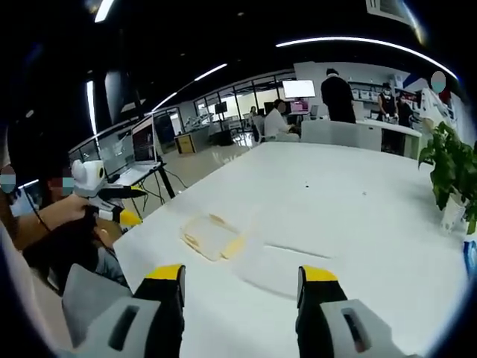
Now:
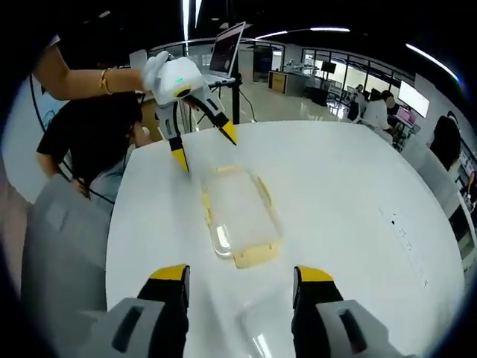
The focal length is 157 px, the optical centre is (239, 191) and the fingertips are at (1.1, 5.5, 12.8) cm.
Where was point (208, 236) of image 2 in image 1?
[199, 255]
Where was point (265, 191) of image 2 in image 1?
[218, 219]
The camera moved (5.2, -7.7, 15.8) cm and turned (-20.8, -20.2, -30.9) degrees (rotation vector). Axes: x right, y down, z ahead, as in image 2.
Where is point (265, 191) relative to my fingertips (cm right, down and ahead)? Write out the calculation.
Match in image 1: (218, 219)
Lens distortion: small
Without the rotation = (218, 219) rotated by (20.8, 20.2, 30.9) degrees = (276, 164)
Parallax in y = 164 − 191 = -27 px
Pixels from centre = 164 − 191 = -27 px
Depth = (focal length × move down − pixels from centre × move ahead) ÷ parallax = (157 × (-7.7) − (-27) × 15.8) ÷ (-27) = (-1208.9 − (-426.6)) ÷ (-27) = -782.3 ÷ (-27) = 29.0 cm
Right of the camera = (x − centre x) × depth ÷ focal length = (265 − 239) × 29.0 ÷ 157 = 4.8 cm
Down from the camera = (y − centre y) × depth ÷ focal length = (191 − 191) × 29.0 ÷ 157 = 0.0 cm
Offset = (right, down, depth) − fingertips = (4.8, 0.0, 29.0) − (1.1, 5.5, 12.8) = (3.7, -5.5, 16.2) cm
Between the fingers? no
